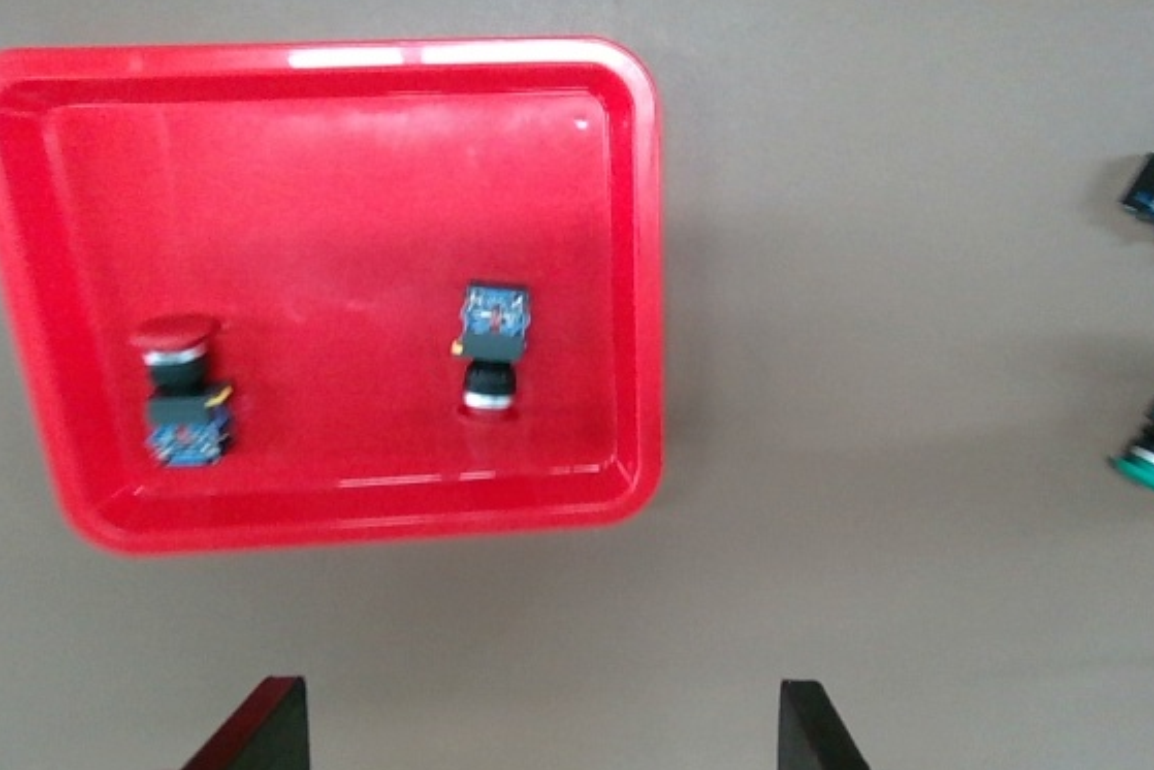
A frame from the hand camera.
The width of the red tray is 331 mm.
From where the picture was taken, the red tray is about 423 mm away.
